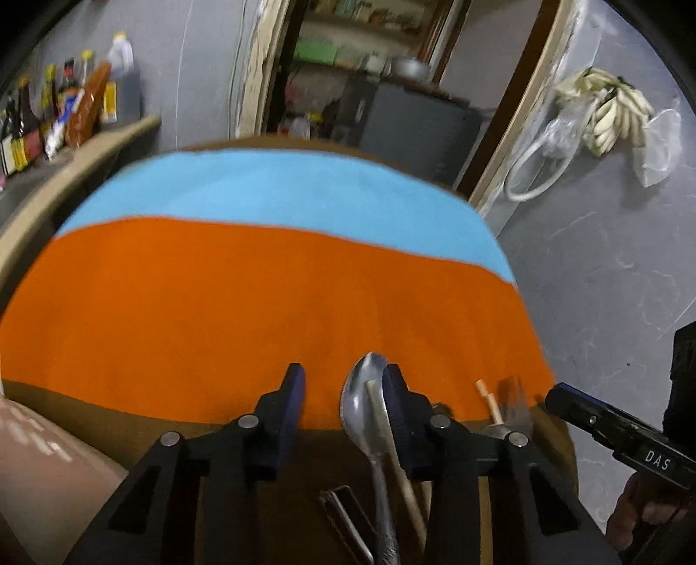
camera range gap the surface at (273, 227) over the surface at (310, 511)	10.7 centimetres
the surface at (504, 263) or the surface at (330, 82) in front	the surface at (504, 263)
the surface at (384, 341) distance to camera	16.9 centimetres
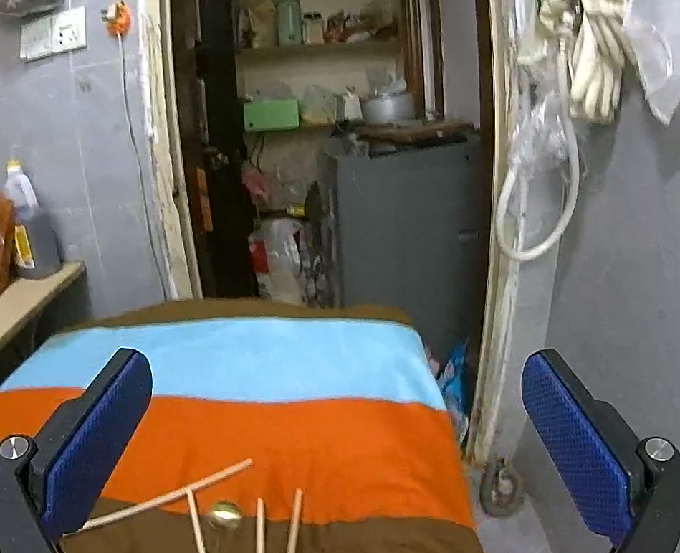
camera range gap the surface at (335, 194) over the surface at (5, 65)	57.0 centimetres
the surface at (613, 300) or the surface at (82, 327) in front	the surface at (82, 327)
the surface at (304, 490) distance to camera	35.5 centimetres
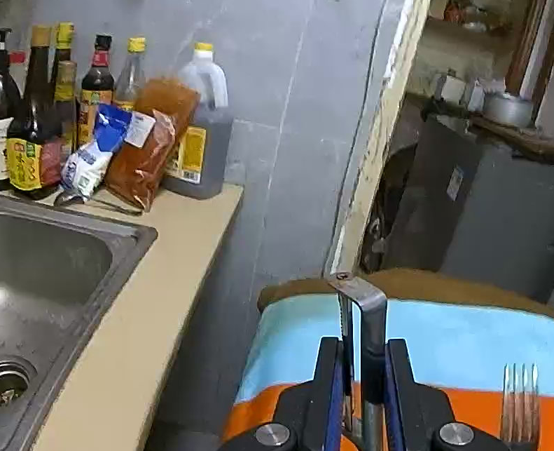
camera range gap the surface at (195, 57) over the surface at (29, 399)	35.6 centimetres
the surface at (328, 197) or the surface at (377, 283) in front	the surface at (377, 283)
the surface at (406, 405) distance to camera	8.1 centimetres
